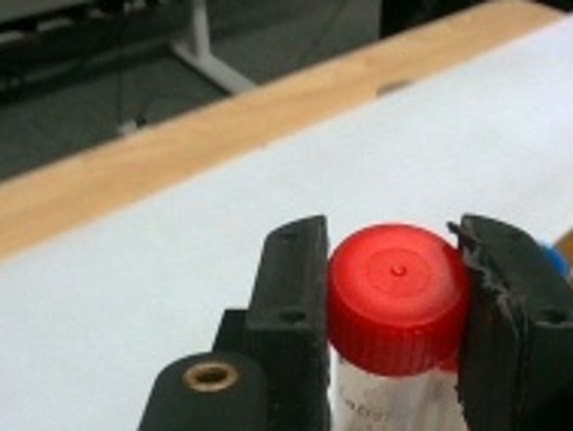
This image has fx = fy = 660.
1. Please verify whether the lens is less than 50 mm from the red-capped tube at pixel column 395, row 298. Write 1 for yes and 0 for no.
0
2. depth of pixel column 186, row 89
1839 mm.
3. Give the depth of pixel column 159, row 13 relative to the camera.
2266 mm.
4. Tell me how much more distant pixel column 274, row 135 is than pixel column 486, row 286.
392 mm.
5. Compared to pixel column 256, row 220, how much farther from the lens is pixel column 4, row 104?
1433 mm.
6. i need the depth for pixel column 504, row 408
75 mm.
